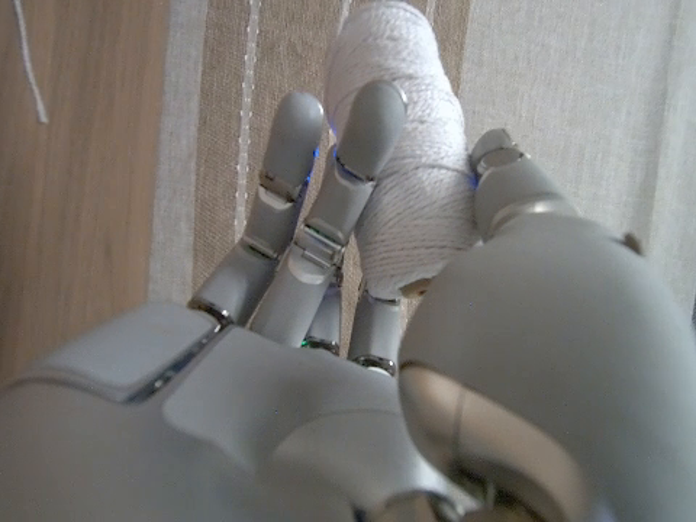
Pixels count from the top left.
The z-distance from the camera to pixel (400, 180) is 10.6 centimetres.
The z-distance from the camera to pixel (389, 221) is 10.6 centimetres.
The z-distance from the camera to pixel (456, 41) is 41.8 centimetres.
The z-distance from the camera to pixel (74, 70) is 22.5 centimetres.
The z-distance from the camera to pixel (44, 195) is 20.8 centimetres.
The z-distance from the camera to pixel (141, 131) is 32.3 centimetres.
